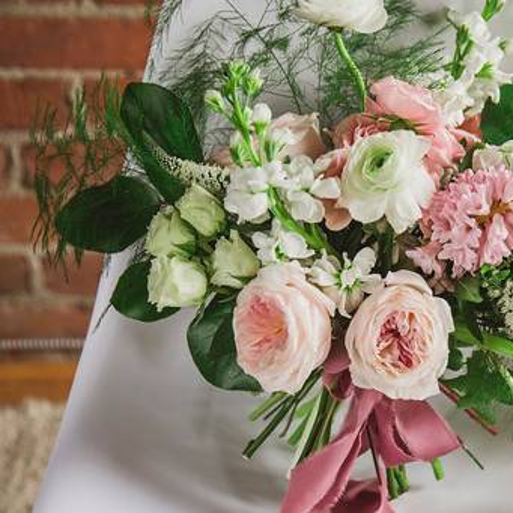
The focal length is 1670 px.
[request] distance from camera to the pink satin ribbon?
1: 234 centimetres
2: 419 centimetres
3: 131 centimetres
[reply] 3
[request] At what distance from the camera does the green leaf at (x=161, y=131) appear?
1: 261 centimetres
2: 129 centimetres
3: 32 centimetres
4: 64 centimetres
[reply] 2
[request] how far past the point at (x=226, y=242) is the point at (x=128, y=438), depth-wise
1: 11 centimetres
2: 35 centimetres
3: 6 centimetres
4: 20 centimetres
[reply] 4
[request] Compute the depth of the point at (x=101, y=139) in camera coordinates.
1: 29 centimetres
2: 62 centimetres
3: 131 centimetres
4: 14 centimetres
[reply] 3
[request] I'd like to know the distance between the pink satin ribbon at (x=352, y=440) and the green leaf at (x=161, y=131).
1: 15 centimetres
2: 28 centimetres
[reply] 2
